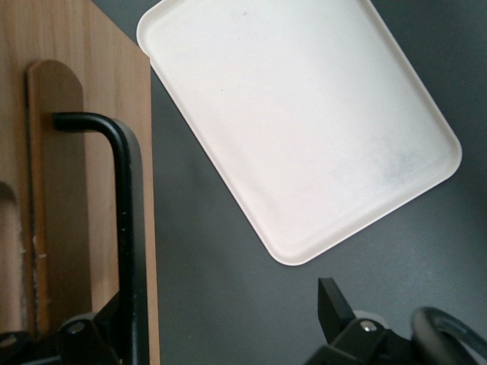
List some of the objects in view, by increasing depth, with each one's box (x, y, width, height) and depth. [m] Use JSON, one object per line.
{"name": "wooden box with handle", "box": [0, 0, 159, 364], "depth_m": 0.123}
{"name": "white plastic tray", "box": [138, 0, 323, 265], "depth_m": 0.371}

